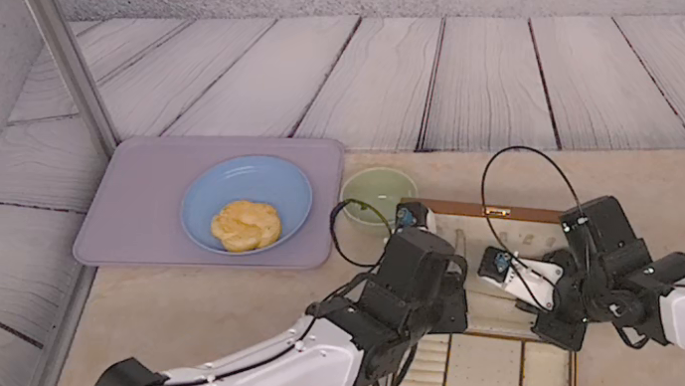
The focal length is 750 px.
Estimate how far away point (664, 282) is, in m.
0.668
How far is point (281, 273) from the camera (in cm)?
109.0
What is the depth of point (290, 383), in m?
0.568
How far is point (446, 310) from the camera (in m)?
0.821
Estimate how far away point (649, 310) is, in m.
0.661
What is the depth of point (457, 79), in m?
1.157
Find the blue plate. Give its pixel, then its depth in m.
(240, 176), 1.190 m
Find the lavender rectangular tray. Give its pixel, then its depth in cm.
(152, 175), 120.8 cm
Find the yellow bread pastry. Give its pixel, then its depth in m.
(243, 225), 1.096 m
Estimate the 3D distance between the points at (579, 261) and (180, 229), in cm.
62.3
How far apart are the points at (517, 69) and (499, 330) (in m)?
0.417
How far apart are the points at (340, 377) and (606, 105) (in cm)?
74.1
